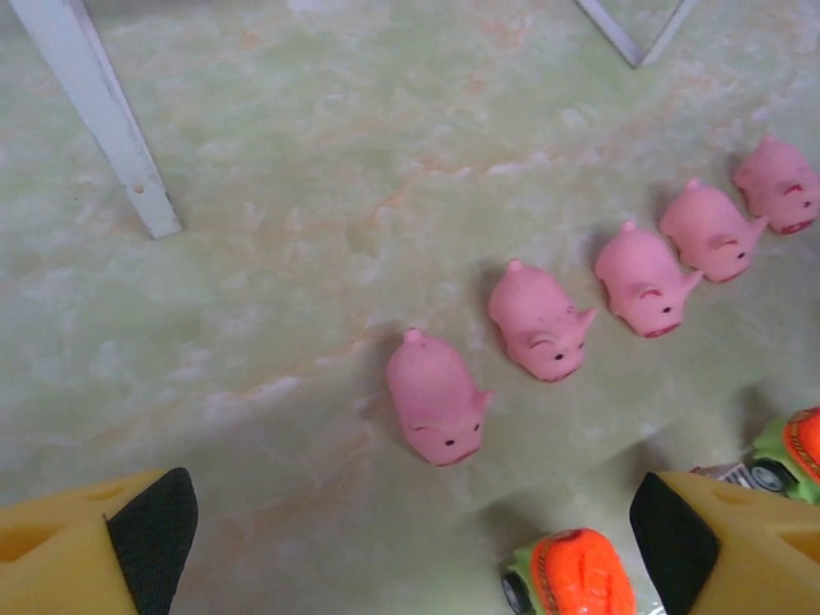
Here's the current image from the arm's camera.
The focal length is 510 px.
If you cut the photo in half but wanted to keep the pink pig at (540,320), which half would you keep, left or right?

Right.

Taking the pink pig as zero, is the gripper's sideways error toward the camera's right or left?

Left.

